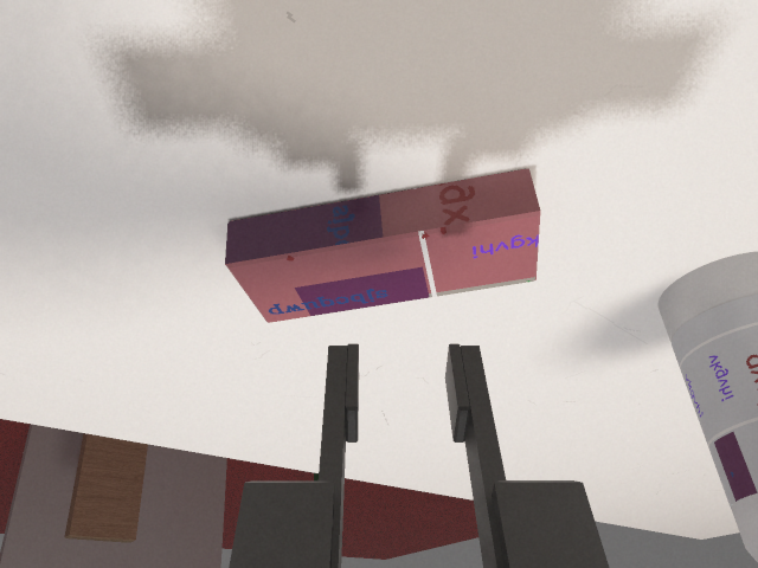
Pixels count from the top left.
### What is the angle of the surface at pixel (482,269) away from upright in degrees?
90

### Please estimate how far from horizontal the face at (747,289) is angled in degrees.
89

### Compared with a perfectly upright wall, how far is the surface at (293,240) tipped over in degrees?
0

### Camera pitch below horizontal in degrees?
32

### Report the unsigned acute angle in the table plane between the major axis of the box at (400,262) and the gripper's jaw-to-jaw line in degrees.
11

